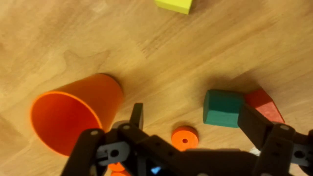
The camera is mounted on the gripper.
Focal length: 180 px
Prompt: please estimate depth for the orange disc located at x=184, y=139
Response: Maybe 24.8cm.

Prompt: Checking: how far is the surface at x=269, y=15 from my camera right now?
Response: It's 17.8cm away.

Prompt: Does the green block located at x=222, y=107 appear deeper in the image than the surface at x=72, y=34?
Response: no

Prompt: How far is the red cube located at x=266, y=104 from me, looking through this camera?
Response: It's about 17.8cm away.

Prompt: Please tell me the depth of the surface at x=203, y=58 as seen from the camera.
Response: The depth is 20.6cm.

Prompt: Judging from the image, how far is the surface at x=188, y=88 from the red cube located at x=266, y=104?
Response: Straight line: 8.5cm.

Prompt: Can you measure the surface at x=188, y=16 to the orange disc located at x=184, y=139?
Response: It's about 15.8cm.

